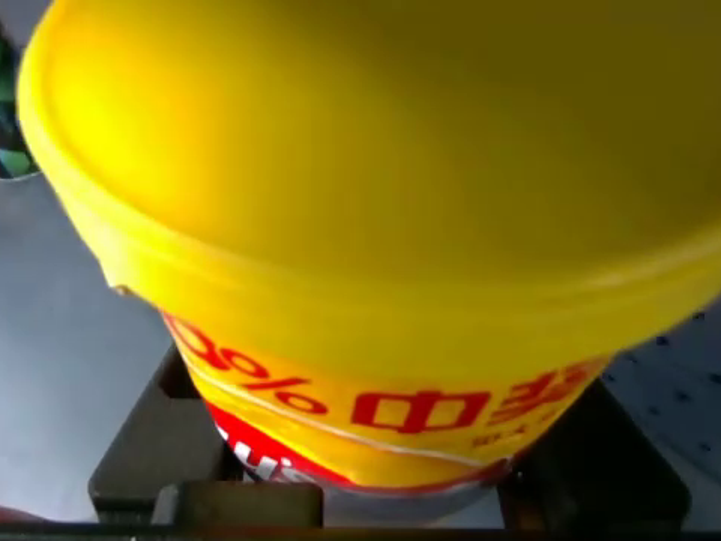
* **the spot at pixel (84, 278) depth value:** 300 millimeters.
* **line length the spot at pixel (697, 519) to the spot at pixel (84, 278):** 362 millimeters.
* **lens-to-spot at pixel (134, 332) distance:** 281 millimeters.
